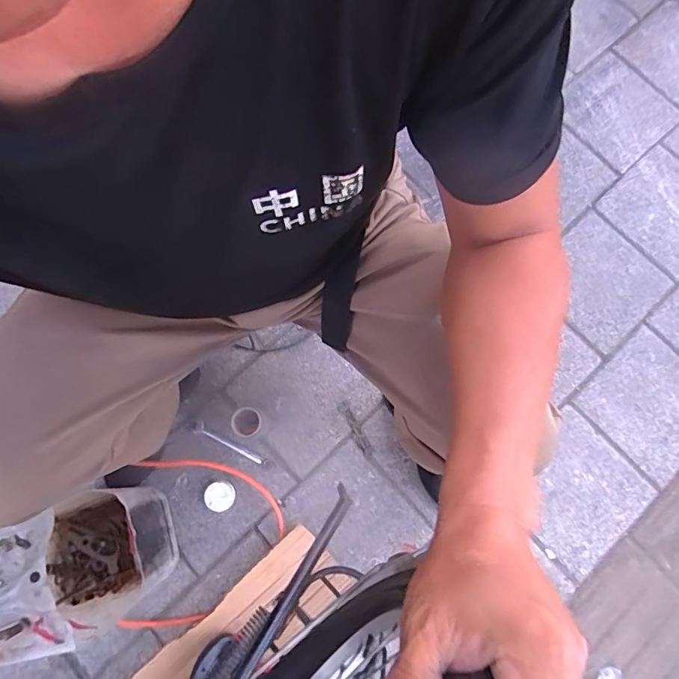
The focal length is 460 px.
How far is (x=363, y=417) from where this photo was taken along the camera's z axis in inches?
37.09

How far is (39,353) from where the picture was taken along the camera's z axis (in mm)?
442

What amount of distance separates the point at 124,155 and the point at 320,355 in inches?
30.03

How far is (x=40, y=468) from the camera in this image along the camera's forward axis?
1.415ft

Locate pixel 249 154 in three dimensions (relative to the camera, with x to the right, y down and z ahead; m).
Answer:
(-0.048, -0.098, 0.246)

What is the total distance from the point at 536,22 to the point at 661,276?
986 mm

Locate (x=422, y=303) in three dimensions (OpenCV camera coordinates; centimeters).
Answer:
(8.5, -3.7, 47.4)

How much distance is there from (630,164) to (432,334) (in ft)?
3.014

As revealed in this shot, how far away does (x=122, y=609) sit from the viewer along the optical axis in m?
0.818

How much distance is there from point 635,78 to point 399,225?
1.030m

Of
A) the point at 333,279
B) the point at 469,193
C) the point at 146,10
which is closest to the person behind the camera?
the point at 146,10

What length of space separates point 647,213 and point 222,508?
1109mm

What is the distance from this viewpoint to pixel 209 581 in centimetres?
86.7

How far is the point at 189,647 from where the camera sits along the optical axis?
0.808m

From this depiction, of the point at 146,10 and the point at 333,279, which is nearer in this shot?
the point at 146,10

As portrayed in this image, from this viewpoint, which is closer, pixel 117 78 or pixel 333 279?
pixel 117 78

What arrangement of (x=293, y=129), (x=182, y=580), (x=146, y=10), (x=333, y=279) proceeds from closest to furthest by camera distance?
(x=146, y=10) < (x=293, y=129) < (x=333, y=279) < (x=182, y=580)

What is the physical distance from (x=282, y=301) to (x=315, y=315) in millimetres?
54

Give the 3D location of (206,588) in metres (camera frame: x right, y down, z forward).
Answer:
(-0.247, 0.463, 0.862)

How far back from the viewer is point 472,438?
315 millimetres

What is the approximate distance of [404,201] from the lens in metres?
0.546

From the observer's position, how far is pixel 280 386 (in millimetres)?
948
